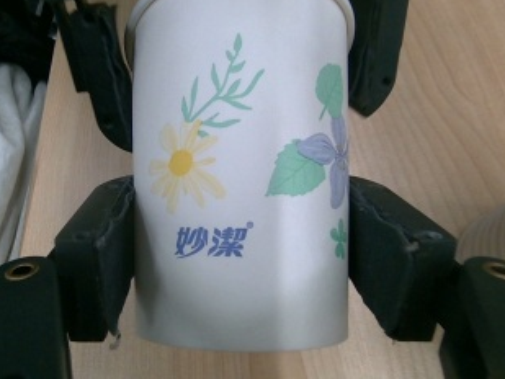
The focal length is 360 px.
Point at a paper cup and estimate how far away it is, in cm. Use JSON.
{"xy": [236, 48], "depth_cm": 6.9}
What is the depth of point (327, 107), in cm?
7.2
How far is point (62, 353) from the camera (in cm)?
4.9
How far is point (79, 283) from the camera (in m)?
0.064
